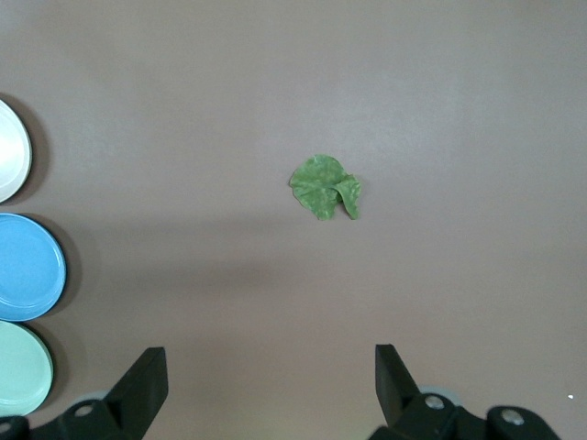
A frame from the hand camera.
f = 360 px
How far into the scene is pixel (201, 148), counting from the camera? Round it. 61 cm
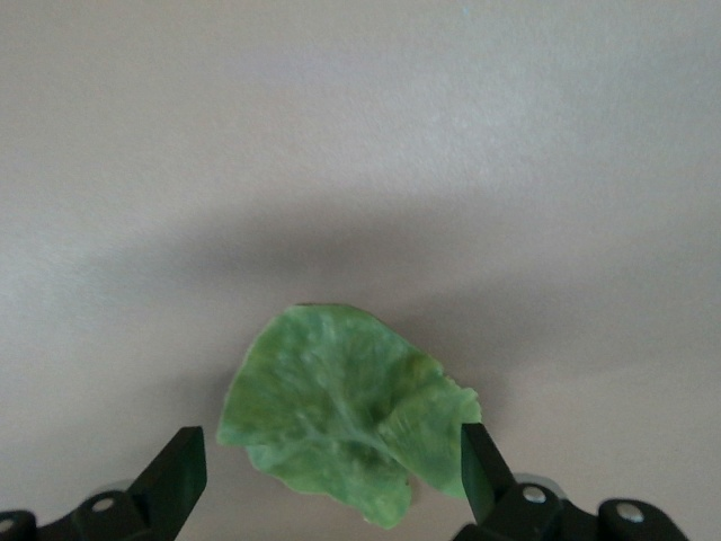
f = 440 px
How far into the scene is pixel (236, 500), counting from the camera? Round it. 23 cm
